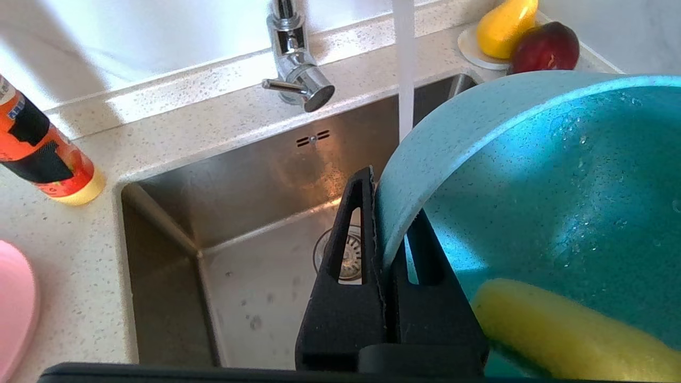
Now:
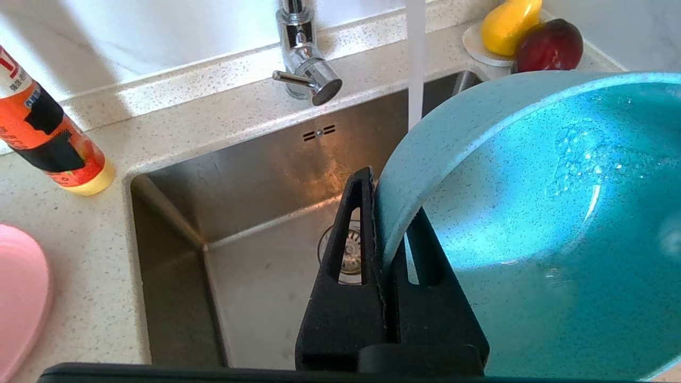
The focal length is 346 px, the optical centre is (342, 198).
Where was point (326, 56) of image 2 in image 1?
[319, 61]
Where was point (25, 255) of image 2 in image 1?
[11, 268]
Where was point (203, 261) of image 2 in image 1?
[197, 268]
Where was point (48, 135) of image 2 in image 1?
[33, 146]
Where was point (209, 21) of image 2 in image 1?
[199, 26]
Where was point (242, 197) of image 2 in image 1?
[236, 203]
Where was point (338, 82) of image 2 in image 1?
[330, 88]
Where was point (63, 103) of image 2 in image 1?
[51, 111]
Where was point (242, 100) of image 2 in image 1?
[235, 106]
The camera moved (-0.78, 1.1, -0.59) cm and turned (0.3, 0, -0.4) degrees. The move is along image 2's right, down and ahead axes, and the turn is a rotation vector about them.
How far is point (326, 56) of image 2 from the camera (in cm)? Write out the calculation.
Same point in image 1: (319, 61)
Lens distortion: small
Without the rotation = (319, 61) rotated by (-0.3, 0, 0.4) degrees = (320, 63)
Shift in y = 63 - 56 = 7 px, too small to triangulate
Estimated depth ~ 50.0 cm
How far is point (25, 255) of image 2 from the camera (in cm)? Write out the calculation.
Same point in image 1: (11, 268)
Lens distortion: too large to triangulate
Estimated depth ~ 34.6 cm
